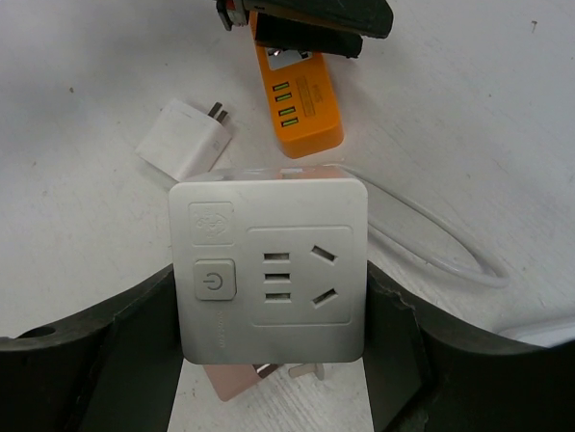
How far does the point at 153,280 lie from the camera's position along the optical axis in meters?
0.117

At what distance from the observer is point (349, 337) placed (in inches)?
4.55

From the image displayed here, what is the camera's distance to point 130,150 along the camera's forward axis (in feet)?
1.112

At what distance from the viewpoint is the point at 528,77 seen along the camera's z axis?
27.7 centimetres

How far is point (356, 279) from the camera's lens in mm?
112

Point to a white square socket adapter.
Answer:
(268, 267)

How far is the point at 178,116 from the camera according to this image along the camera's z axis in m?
0.298

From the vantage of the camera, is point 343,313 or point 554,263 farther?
point 554,263

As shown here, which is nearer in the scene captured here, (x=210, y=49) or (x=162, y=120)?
(x=162, y=120)

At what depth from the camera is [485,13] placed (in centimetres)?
29.8

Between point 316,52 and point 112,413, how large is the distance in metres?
0.266

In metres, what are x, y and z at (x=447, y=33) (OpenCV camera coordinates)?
(0.128, -0.146, 0.301)

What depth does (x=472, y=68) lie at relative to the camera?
0.946 ft

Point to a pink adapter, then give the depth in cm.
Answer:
[236, 381], 24.2 cm

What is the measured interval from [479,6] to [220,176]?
0.967 ft

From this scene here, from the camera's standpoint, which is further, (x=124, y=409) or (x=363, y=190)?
(x=363, y=190)

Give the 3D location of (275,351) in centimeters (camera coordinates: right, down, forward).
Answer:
(-0.4, 4.2, 11.5)

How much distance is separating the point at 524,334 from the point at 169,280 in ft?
0.664

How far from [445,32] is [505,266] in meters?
0.189
